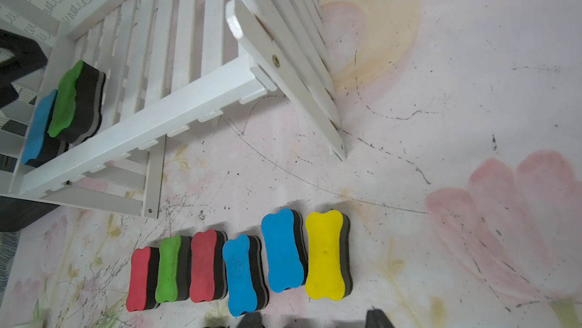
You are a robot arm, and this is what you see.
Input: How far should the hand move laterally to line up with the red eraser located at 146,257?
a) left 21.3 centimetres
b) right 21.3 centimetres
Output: a
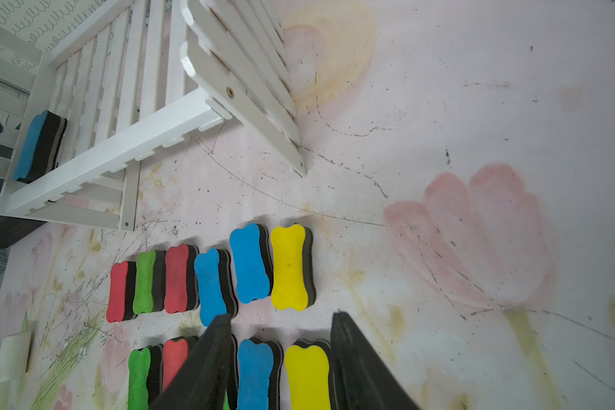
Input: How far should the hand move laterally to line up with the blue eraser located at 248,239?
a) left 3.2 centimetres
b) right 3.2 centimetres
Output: a
